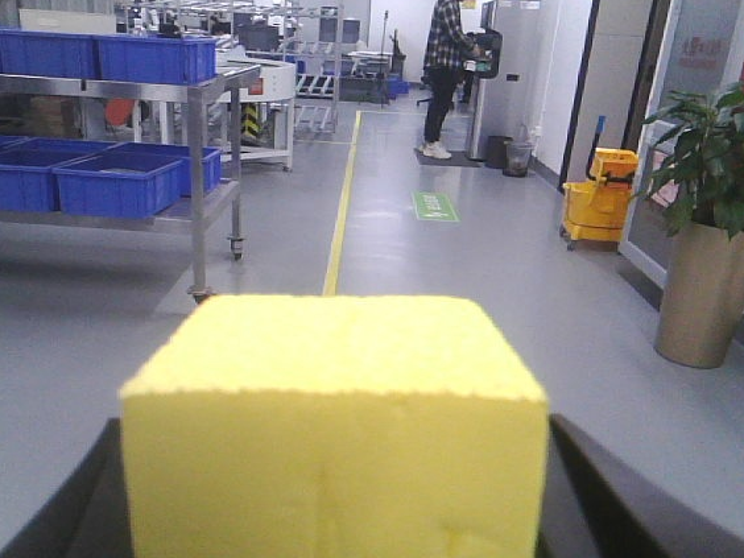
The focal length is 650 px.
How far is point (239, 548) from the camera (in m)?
0.079
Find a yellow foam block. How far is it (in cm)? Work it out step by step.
Location: (335, 438)
Edges: (123, 457), (546, 457)
Size in the image = 546 − 123 = 423 px
Real size ≈ 5.0 cm
Depth = focal length × real size / size in the image = 650 × 5.0 / 423 = 7.7 cm
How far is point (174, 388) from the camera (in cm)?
7.4
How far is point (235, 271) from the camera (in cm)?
298.4
